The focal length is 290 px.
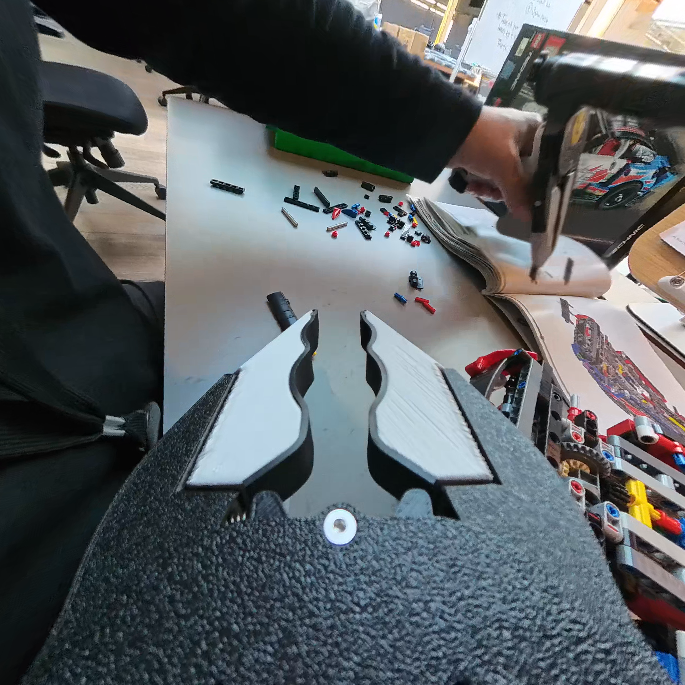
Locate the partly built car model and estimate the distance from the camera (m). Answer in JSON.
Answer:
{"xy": [611, 463], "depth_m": 0.150}

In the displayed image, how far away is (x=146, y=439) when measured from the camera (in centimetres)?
16.5

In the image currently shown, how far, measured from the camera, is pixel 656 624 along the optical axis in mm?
113

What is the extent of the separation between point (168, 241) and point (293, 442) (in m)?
0.275

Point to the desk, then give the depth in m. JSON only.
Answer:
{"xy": [229, 259], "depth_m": 0.275}

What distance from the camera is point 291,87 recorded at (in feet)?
0.844

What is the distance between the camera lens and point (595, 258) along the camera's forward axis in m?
0.383

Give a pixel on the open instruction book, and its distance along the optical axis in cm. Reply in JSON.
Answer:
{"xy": [519, 259], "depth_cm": 35.0}

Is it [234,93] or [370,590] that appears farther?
[234,93]

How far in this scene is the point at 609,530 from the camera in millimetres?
123

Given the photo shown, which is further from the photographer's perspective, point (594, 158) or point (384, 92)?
point (594, 158)

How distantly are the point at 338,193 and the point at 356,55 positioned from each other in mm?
197

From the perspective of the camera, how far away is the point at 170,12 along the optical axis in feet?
0.703

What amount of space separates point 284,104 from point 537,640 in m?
0.358

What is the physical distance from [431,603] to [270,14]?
0.353 meters

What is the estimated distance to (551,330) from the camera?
30.3 cm

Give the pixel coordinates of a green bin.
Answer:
[335, 153]

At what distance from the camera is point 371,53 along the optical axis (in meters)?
0.249

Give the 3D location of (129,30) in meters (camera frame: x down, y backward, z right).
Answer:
(-0.241, -0.222, -0.165)

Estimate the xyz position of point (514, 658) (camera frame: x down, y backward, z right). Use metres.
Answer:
(0.042, -0.038, 0.023)

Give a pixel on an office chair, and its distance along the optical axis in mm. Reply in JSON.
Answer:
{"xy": [89, 122], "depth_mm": 944}

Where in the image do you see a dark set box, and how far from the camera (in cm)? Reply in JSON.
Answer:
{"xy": [630, 178], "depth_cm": 43.9}
